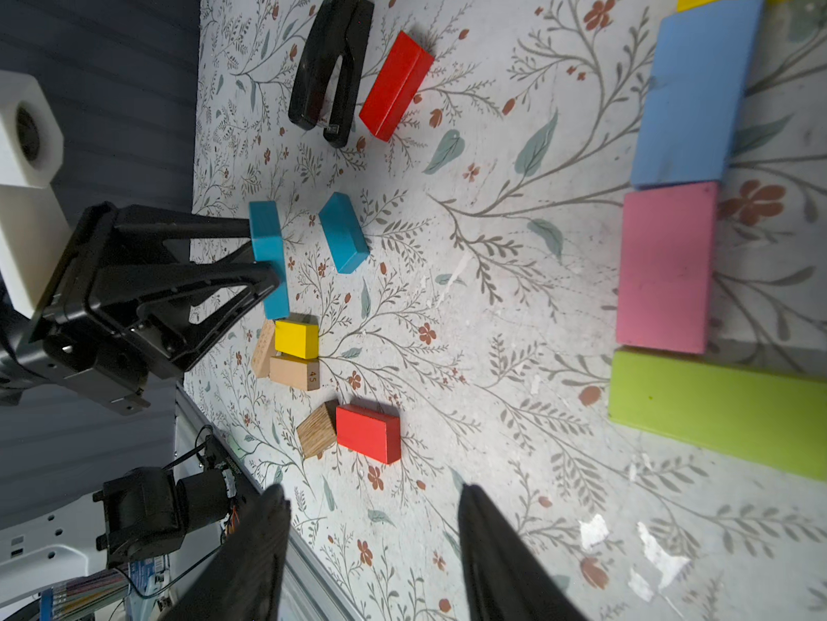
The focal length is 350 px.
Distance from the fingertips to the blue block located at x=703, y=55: 7 inches.
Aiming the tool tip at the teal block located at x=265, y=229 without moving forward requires 2 inches to the left and 2 inches up.
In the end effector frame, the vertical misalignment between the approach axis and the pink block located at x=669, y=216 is 2 inches up.
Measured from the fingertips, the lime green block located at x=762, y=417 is 5 inches away.
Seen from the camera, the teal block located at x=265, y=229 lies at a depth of 7 inches.
